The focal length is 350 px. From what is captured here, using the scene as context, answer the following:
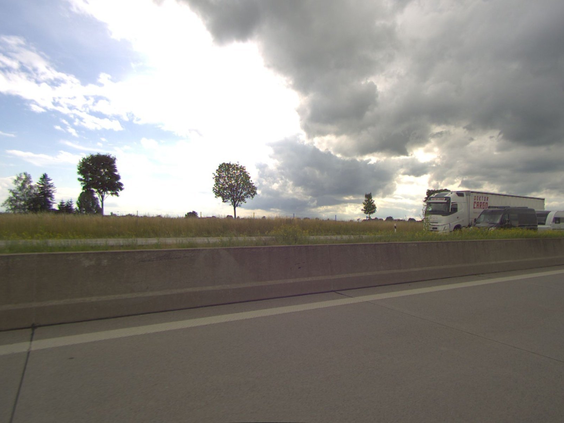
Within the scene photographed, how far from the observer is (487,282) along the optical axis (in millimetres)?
8008

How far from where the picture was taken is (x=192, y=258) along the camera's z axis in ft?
18.4

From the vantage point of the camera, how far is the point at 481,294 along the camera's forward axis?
22.5 ft

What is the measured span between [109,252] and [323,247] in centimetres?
398

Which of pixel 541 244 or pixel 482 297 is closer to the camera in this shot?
pixel 482 297

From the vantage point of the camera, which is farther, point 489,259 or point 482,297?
point 489,259

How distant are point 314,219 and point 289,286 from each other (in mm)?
30320

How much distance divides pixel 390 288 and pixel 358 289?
0.67m

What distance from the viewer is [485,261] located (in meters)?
10.2

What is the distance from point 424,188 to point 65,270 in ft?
209

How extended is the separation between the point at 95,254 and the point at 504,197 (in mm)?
38266

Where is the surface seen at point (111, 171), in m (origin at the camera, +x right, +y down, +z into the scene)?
(-16.33, -3.64, 32.79)

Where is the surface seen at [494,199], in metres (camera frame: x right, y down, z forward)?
(19.98, -1.06, 33.44)

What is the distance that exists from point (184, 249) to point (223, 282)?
2.85 feet

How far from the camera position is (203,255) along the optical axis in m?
5.76

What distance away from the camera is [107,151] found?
1303 inches

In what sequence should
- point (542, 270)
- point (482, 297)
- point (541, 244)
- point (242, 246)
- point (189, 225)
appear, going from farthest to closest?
point (189, 225) → point (541, 244) → point (542, 270) → point (482, 297) → point (242, 246)

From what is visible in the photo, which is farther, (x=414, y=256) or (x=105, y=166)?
(x=105, y=166)

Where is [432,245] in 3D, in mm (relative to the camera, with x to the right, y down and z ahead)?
(3874, 836, 9086)

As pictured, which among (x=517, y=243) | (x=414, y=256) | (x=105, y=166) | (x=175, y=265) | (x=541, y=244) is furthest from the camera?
(x=105, y=166)

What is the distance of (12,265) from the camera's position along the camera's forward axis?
432cm

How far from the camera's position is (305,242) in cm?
698

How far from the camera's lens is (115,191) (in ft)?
112
